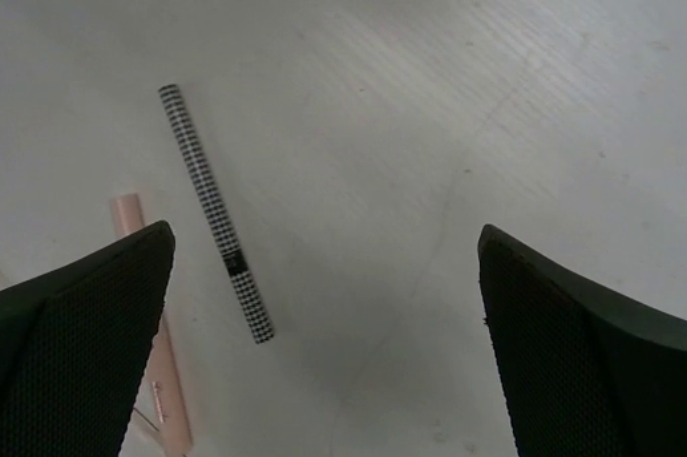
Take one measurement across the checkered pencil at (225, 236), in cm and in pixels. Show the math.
Actual size ~ 13.1 cm
Edge pixels: (166, 85), (266, 341)
Size in the image = sqrt((266 - 166)**2 + (341 - 85)**2) = 275 px
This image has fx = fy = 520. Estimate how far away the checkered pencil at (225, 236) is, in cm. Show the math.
Depth = focal length * actual size / size in the image = 520 * 13.1 / 275 = 24.8 cm
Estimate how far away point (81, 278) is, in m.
0.100
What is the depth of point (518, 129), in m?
0.232
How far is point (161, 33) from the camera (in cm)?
24.8
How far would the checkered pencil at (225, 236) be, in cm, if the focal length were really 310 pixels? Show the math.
Depth = focal length * actual size / size in the image = 310 * 13.1 / 275 = 14.8 cm
